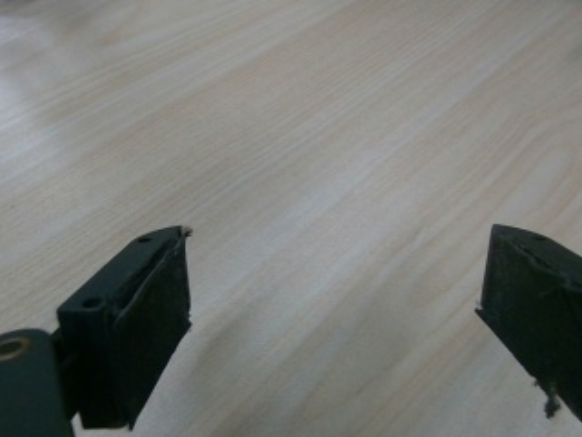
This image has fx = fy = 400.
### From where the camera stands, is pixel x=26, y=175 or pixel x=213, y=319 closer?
pixel x=213, y=319

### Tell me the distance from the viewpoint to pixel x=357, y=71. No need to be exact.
18 cm

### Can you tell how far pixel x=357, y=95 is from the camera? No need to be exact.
17 cm

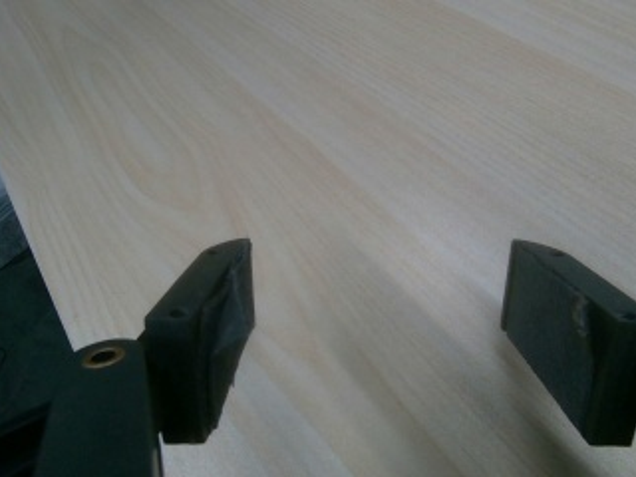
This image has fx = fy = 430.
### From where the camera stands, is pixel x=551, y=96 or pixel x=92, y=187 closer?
pixel x=551, y=96

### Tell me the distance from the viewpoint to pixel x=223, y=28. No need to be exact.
21 cm

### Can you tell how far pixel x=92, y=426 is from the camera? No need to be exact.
5 cm

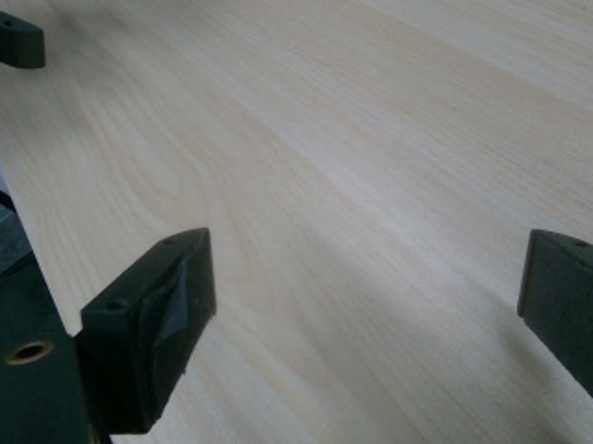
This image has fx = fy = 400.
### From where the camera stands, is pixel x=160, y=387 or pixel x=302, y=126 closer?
pixel x=160, y=387

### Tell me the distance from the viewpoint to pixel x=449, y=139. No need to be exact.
15 cm

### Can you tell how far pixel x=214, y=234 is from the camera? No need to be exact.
16 cm

